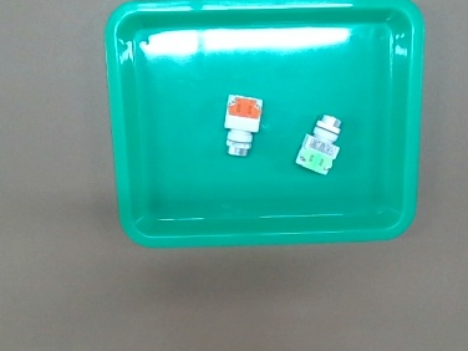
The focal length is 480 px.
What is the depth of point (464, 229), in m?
0.58
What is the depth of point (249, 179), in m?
0.56
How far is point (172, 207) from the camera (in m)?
0.56
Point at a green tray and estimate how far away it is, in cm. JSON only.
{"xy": [137, 122], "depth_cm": 53.6}
